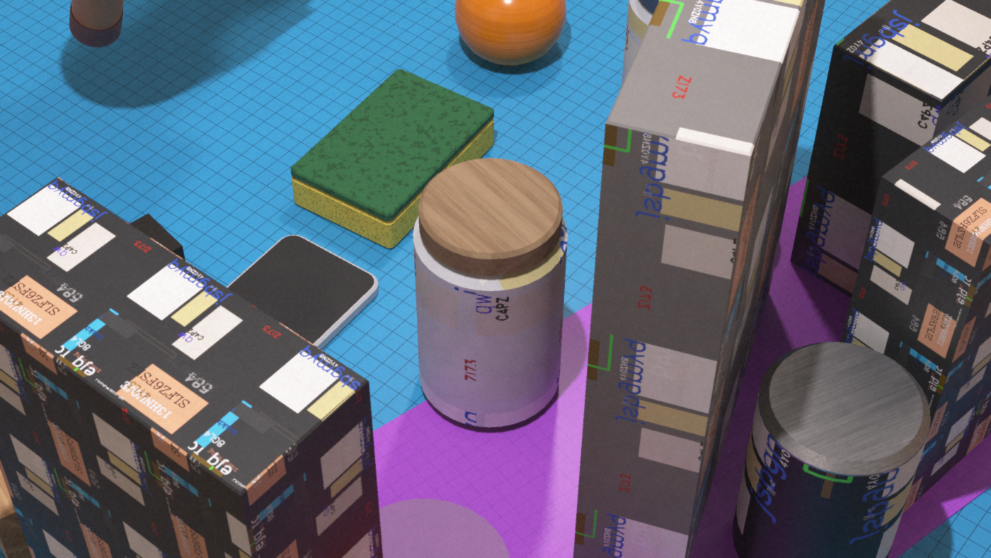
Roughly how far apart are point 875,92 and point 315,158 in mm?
319

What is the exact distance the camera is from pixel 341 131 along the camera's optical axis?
94.1 cm

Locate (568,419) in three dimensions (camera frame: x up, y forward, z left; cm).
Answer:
(-7.2, 83.0, -3.7)

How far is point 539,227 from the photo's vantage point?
74.4 cm

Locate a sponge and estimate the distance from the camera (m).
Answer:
[390,156], 0.926 m

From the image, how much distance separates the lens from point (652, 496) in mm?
710

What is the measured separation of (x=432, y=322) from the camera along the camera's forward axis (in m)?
0.779

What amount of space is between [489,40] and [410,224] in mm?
143

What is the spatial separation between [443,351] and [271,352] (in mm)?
235

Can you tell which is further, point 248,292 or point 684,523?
point 248,292

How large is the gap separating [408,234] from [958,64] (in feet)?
1.042

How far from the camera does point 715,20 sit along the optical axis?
23.82 inches

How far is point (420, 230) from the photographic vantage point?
0.755 metres

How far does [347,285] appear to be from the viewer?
884mm

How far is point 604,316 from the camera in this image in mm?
638

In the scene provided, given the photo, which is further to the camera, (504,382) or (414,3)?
(414,3)

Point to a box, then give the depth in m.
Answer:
(885,118), 0.798 m

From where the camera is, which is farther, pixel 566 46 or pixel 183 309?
pixel 566 46

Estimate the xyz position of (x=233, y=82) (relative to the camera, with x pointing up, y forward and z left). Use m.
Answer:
(0.124, 1.014, 0.164)
